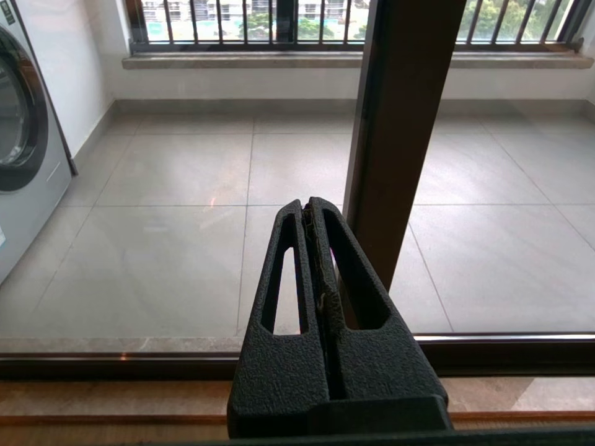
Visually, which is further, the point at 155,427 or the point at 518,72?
the point at 518,72

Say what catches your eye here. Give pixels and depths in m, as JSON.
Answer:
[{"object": "door track", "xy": [62, 362], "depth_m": 0.922}]

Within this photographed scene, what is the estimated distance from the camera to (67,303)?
3.641 ft

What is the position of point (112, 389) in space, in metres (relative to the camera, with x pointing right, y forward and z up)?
(-0.445, 0.921, -0.402)

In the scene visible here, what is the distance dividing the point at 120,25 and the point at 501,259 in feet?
5.632

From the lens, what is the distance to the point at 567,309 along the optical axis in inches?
46.78

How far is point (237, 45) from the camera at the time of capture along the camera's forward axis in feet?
5.861

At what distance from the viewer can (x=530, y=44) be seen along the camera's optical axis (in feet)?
6.087

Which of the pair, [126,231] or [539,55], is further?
[539,55]

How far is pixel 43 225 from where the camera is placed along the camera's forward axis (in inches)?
50.81

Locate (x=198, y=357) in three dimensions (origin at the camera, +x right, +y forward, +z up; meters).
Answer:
(-0.239, 0.937, -0.325)

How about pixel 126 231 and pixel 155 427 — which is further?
pixel 126 231

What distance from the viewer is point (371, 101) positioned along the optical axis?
53.0 centimetres

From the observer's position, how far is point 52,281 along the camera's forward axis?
1.159 metres

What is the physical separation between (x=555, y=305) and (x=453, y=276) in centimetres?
29.1

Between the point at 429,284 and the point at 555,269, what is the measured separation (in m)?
0.424

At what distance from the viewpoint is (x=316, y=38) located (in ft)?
5.884

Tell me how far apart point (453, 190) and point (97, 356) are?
1324mm
